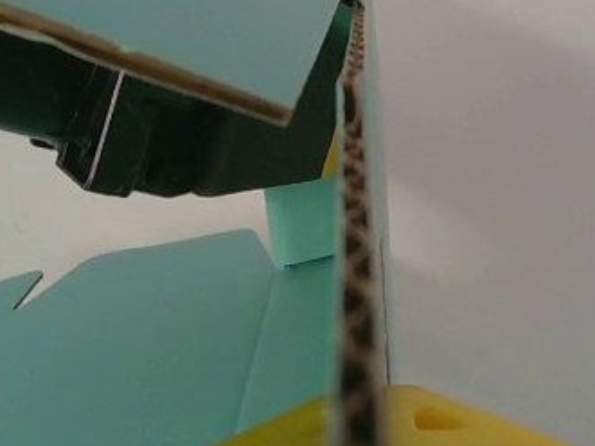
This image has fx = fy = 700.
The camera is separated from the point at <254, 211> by 371 millimetres.
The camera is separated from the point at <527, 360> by 295 millimetres.
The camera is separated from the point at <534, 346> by 298 millimetres.
